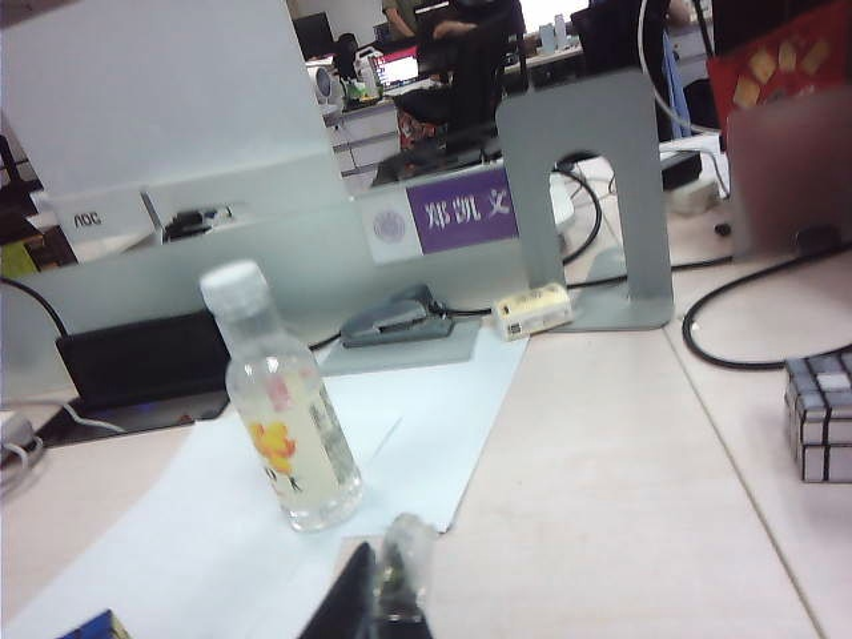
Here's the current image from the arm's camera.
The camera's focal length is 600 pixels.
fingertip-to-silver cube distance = 36.1 cm
